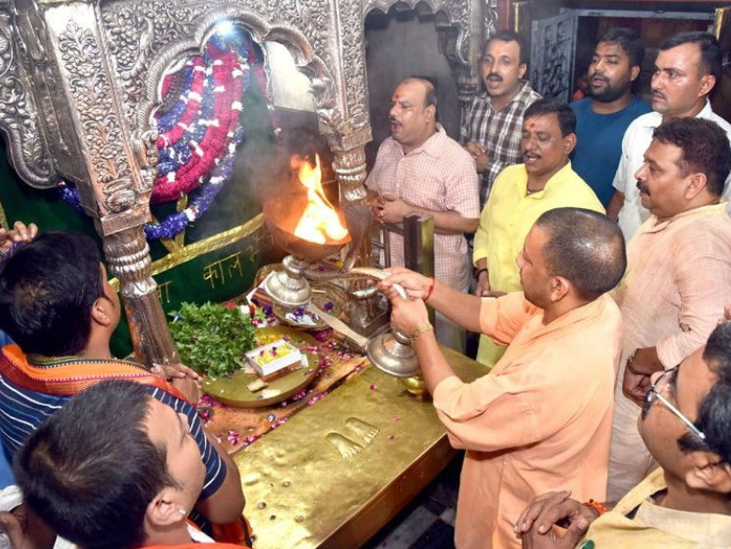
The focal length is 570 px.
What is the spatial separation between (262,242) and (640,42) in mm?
3331

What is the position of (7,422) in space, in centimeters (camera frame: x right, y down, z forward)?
(-121, 50, 194)

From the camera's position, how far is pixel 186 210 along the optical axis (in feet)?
13.9

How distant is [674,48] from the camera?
351cm

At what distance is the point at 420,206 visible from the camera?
418 centimetres

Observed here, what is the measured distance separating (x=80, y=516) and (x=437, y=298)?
178 cm

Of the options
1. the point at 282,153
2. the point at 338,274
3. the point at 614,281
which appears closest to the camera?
the point at 614,281

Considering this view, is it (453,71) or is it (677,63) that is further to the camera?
(453,71)

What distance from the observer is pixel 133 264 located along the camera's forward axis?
3.19 metres

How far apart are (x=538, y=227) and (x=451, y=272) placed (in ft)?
7.21

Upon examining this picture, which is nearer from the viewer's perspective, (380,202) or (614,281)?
(614,281)

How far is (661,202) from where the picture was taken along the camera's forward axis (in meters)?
2.67

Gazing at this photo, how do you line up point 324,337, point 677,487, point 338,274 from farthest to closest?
point 324,337 > point 338,274 > point 677,487

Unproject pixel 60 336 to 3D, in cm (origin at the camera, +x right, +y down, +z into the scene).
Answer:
(-100, 20, 187)

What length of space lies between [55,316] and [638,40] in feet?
13.7

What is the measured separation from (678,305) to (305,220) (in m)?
1.89

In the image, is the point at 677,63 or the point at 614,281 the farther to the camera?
the point at 677,63

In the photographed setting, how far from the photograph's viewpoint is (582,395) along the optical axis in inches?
77.2

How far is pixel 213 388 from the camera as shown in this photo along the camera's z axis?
341cm

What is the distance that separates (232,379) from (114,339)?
4.01 ft

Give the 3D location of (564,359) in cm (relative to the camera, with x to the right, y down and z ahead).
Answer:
(69, 29, 196)

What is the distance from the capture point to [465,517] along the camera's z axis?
251cm

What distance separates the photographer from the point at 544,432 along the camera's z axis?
1.97 metres
